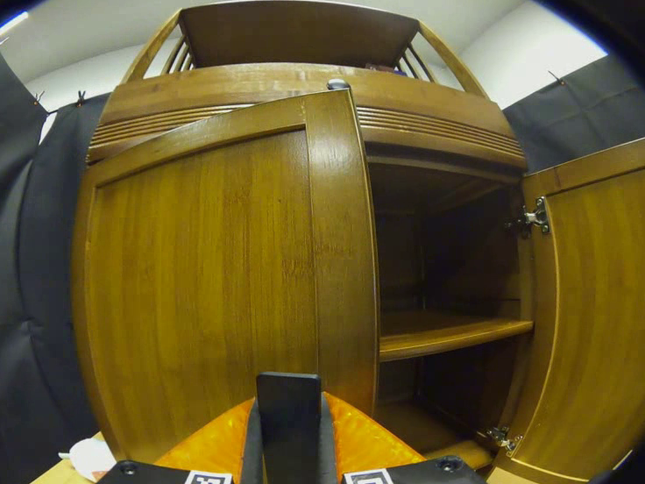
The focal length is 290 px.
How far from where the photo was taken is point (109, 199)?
0.204m

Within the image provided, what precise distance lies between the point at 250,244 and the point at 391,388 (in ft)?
2.090

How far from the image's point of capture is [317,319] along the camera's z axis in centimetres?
15.5

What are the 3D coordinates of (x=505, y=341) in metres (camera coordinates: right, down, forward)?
(0.292, 0.161, 0.344)

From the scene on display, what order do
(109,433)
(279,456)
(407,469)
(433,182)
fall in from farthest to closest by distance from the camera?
(433,182), (109,433), (279,456), (407,469)

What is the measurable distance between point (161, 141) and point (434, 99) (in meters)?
0.338

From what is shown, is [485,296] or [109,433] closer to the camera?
[109,433]

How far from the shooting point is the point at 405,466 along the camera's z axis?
5.9 centimetres

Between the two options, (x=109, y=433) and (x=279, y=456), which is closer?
(x=279, y=456)

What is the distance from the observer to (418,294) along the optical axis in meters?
0.629

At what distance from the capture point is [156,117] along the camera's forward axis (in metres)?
0.248

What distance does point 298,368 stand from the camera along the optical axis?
0.151 metres

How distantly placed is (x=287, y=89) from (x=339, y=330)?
11.67 inches

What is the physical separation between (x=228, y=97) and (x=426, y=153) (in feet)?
0.768

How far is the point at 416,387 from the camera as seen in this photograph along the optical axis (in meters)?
0.600

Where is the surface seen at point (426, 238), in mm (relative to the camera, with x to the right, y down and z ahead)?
(244, -13, 628)

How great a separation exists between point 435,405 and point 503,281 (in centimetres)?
38.2

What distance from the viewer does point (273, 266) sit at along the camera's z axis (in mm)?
168

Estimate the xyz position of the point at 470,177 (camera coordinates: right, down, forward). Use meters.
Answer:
(0.195, -0.100, 0.326)

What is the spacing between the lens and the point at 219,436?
0.083 m

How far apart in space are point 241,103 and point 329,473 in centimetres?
34.6

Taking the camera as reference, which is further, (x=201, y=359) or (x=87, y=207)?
(x=87, y=207)

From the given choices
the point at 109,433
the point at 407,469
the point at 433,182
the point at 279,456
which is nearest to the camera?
the point at 407,469
